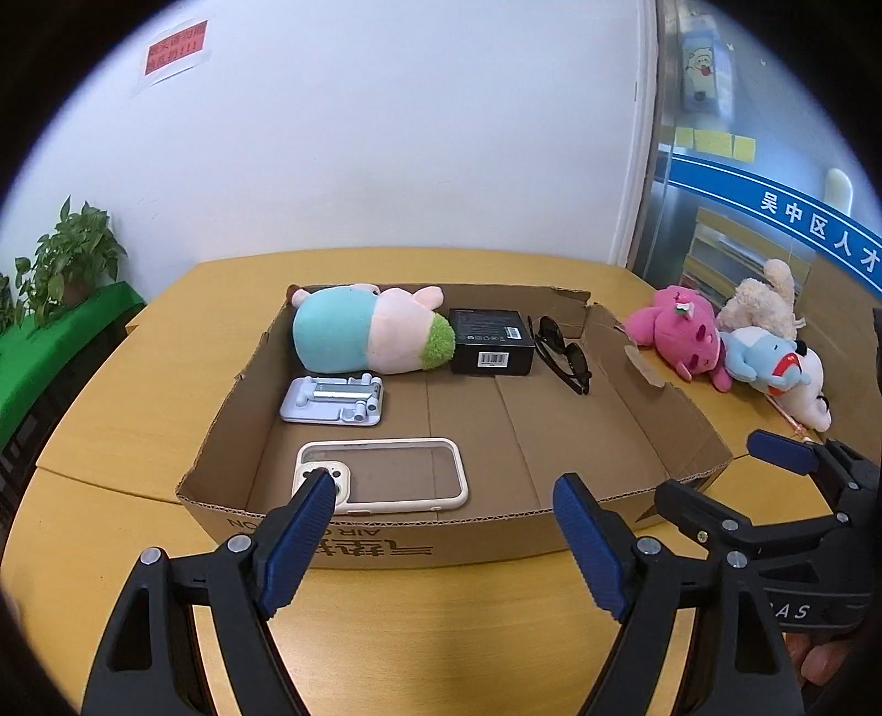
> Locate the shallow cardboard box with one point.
<430, 542>
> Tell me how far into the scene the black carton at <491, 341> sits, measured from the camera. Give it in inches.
15.8
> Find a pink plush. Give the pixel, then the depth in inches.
<684, 336>, 17.3 in
